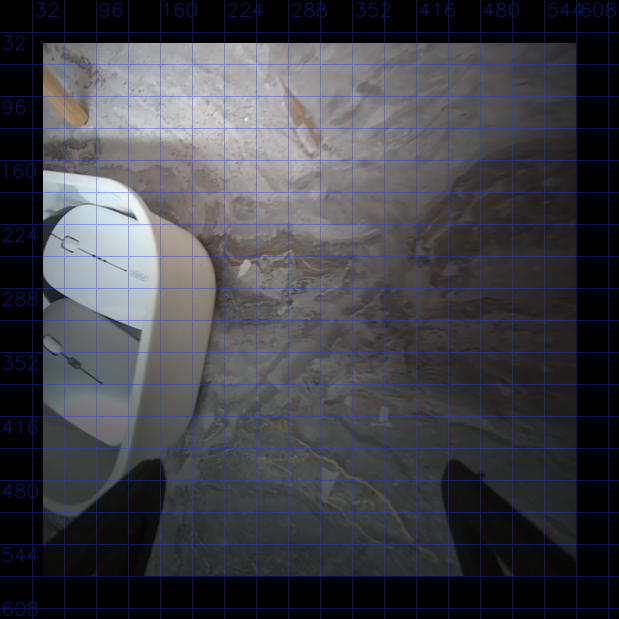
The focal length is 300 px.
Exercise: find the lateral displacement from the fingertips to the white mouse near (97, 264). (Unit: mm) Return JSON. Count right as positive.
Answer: {"right_mm": -125}
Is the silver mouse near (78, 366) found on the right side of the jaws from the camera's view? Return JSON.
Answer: {"answer": false}
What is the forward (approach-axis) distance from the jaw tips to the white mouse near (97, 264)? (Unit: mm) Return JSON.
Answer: {"answer_mm": 107}
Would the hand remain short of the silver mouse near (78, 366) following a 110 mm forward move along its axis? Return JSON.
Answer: {"answer": false}
